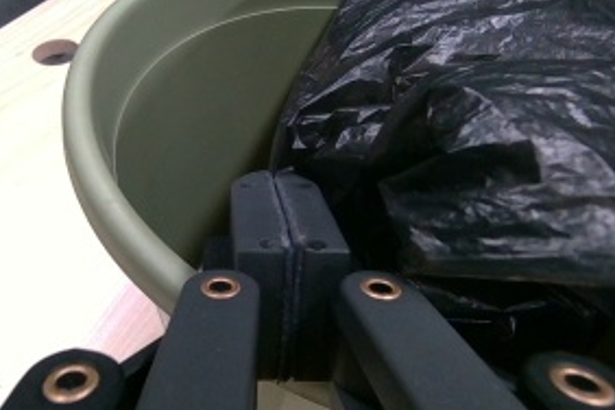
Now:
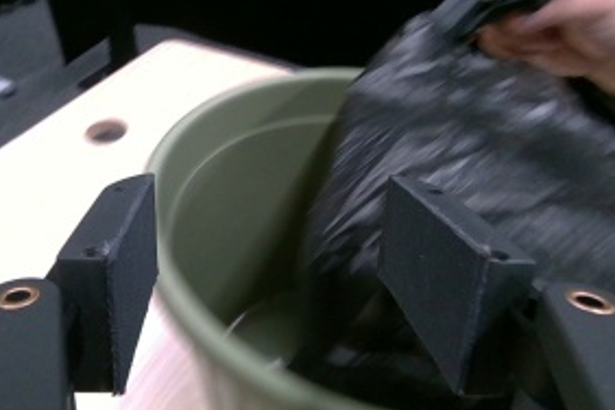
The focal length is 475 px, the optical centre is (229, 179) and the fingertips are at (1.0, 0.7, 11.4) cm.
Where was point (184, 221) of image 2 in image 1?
[135, 127]
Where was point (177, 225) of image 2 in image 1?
[128, 135]
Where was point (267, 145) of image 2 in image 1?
[248, 38]
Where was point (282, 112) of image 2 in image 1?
out of view
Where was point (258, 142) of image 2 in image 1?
[237, 35]
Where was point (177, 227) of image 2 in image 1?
[125, 134]
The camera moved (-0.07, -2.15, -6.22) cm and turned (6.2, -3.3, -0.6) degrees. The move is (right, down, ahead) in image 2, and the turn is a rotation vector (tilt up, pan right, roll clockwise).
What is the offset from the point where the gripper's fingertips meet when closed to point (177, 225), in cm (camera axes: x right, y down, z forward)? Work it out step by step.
Same point in image 1: (128, 135)
Lens distortion: small
With the camera's turn undone = (128, 135) rotated by (-6.2, 3.3, 0.6) degrees = (157, 186)
Shift in y = 186 - 225 = -39 px
Pixels from centre = 186 - 179 = 7 px
Depth = (focal length * move down - pixels from centre * move ahead) / shift = (475 * (-2.15) - 7 * (-6.22)) / (-39) = (-1021.25 - (-43.54)) / (-39) = -977.71 / (-39) = 25.1 cm
Right of the camera = (x - centre x) * depth / focal length = (177 - 229) * 25.1 / 475 = -2.7 cm
Down from the camera = (y - centre y) * depth / focal length = (225 - 179) * 25.1 / 475 = 2.4 cm
Offset = (right, down, depth) - fingertips = (-2.7, 2.4, 25.1) - (1.0, 0.7, 11.4) = (-3.7, 1.7, 13.7) cm
Between the fingers? no
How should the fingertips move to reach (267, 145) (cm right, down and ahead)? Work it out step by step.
Same point in image 1: (248, 38)
Lens distortion: small
With the camera's turn undone = (248, 38) rotated by (-6.2, 3.3, 0.6) degrees = (276, 92)
Shift in y = 92 - 145 = -53 px
Pixels from centre = 92 - 179 = -87 px
Depth = (focal length * move down - pixels from centre * move ahead) / shift = (475 * (-2.15) - (-87) * (-6.22)) / (-53) = (-1021.25 - 541.14) / (-53) = -1562.39 / (-53) = 29.5 cm
Right of the camera = (x - centre x) * depth / focal length = (267 - 229) * 29.5 / 475 = 2.4 cm
Down from the camera = (y - centre y) * depth / focal length = (145 - 179) * 29.5 / 475 = -2.1 cm
Offset = (right, down, depth) - fingertips = (2.4, -2.1, 29.5) - (1.0, 0.7, 11.4) = (1.4, -2.8, 18.1) cm
Between the fingers? no
